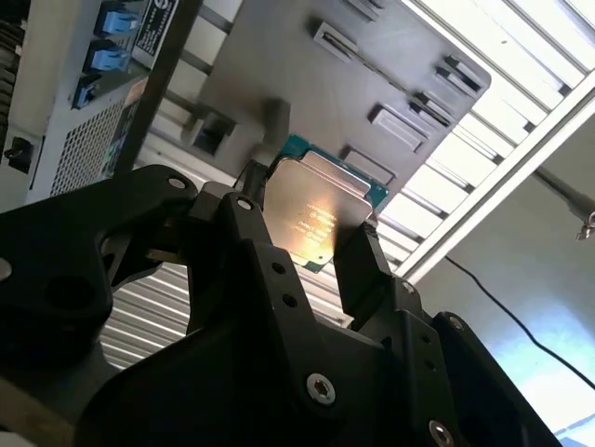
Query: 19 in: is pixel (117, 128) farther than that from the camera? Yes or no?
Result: No
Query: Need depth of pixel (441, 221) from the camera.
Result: Approx. 41.6 cm
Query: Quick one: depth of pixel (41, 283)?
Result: Approx. 6.0 cm
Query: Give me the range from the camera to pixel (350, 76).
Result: Approx. 32.6 cm
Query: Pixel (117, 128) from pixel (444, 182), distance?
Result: Approx. 32.0 cm
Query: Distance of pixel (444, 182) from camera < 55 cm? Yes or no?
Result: Yes
